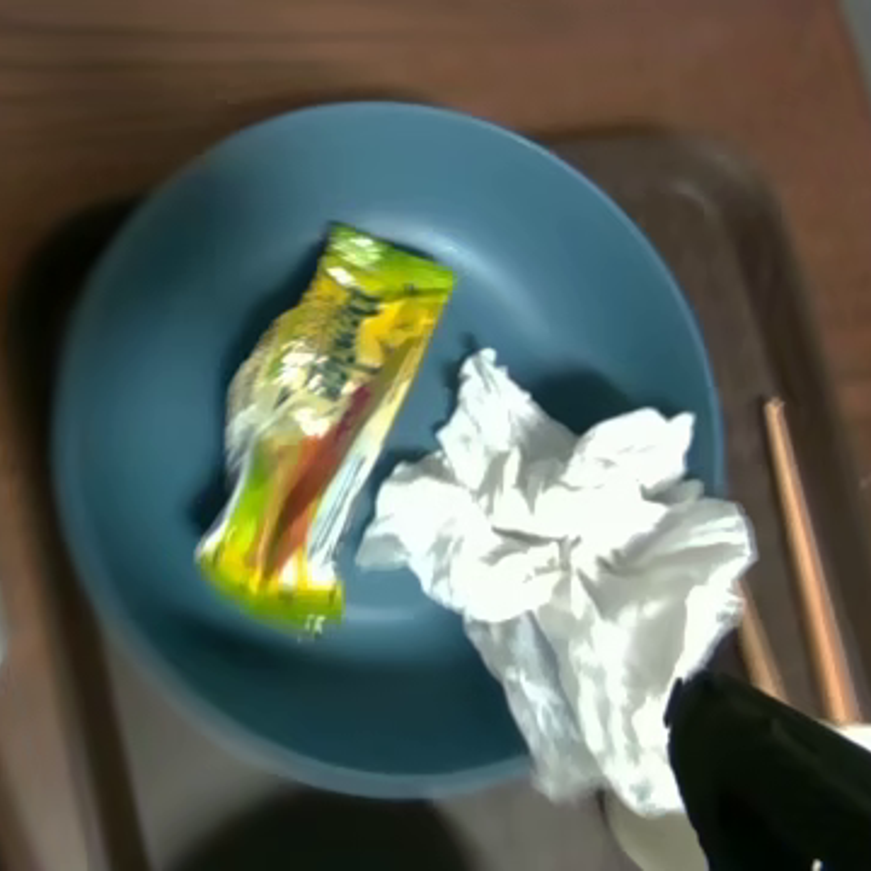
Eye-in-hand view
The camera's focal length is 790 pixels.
Aligning the claw with the brown tray at (175, 797) in the gripper's own frame takes 0.046 m left and 0.139 m down.
The Euclidean distance from the gripper fingertips to the blue dish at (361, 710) is 0.169 m.
Straight-line range from the fingertips to the tissue: 0.163 m.
The distance between the camera and the yellow-green snack wrapper comes out to 0.258 m.
